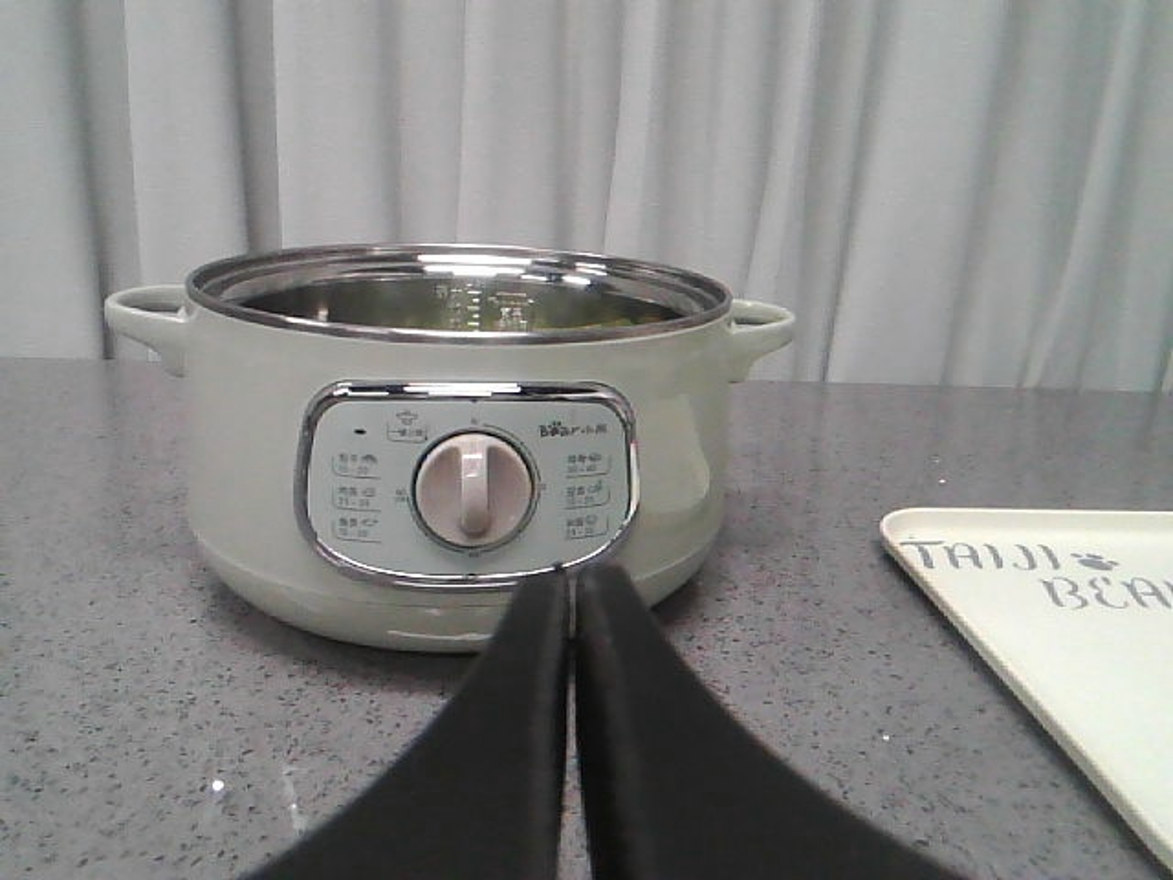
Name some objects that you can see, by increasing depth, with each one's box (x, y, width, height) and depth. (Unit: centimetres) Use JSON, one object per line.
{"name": "white slow cooker", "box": [106, 246, 688, 405], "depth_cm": 30.0}
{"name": "white cutting board", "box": [882, 508, 291, 359], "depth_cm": 40.5}
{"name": "white curtain", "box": [0, 0, 1173, 389], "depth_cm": 75.0}

